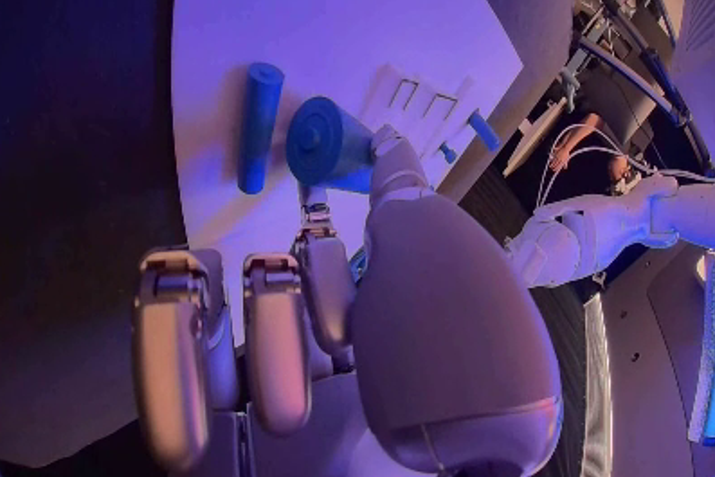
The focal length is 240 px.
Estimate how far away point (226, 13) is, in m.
0.061
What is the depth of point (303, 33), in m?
0.087
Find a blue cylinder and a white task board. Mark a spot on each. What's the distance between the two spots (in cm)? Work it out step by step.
Blue cylinder: at (263, 87), depth: about 7.8 cm
White task board: at (312, 9), depth: about 8.2 cm
Difference across the image: about 3.4 cm
Depth difference = 8.2 - 7.8 = 0.4 cm
Total distance = sqrt(difference across the image^2 + depth difference^2) = sqrt(3.4^2 + 0.4^2) = 3.4 cm
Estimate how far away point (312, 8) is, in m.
0.081
